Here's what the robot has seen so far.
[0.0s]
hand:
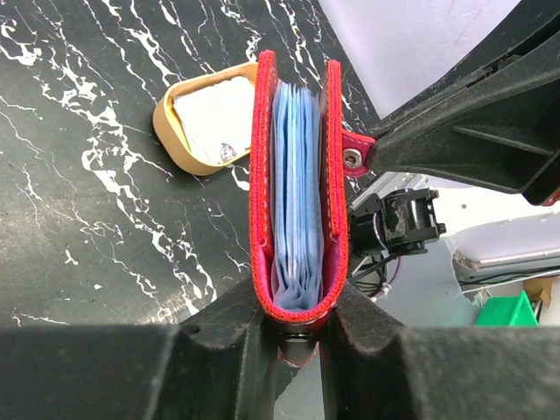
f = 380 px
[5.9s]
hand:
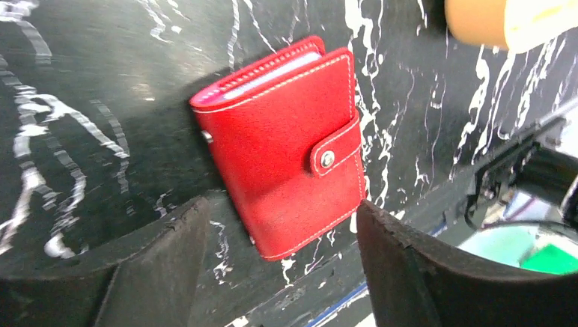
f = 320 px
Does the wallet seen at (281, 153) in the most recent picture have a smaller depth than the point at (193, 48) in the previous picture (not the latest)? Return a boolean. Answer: true
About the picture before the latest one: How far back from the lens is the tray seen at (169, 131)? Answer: 404 millimetres
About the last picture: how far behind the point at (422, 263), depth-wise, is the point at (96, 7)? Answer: 32 millimetres
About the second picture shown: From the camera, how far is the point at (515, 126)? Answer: 363 millimetres
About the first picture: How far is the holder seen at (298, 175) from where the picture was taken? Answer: 91 millimetres
